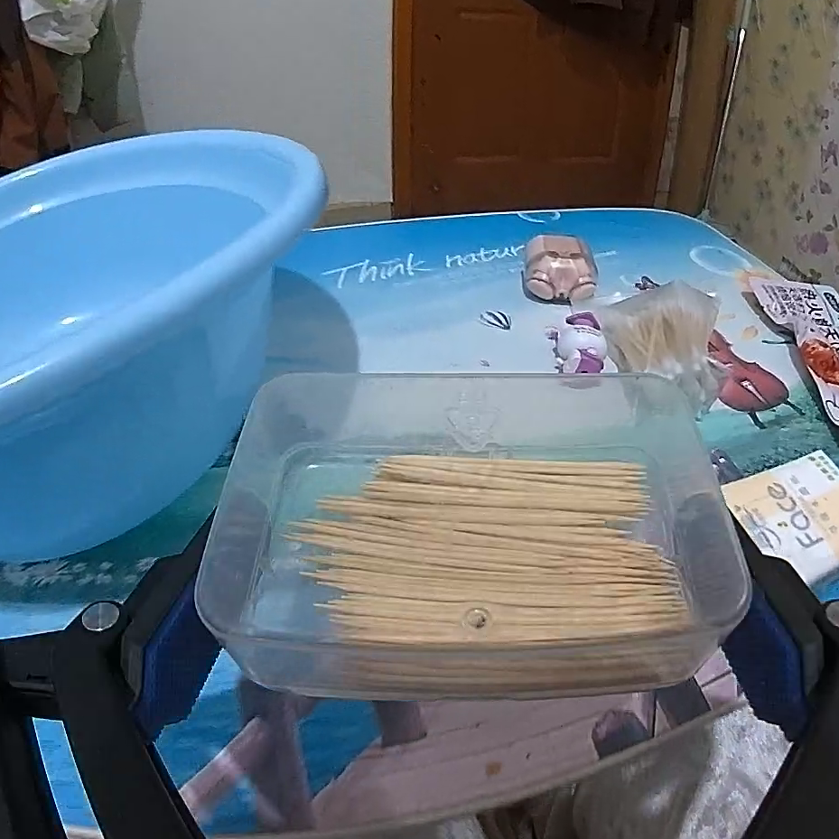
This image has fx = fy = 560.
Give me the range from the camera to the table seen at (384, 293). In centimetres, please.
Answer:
Roughly 31.2 centimetres.
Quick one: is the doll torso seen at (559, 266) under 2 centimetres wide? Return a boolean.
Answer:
false
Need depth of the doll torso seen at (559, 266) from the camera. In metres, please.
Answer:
About 0.298 metres from the camera.
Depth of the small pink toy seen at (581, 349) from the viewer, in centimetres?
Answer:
Around 24.6 centimetres.
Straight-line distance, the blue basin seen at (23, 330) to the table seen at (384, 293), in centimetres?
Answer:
Looks like 21.5 centimetres.
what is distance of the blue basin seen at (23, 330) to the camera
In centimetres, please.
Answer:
That's 23.4 centimetres.
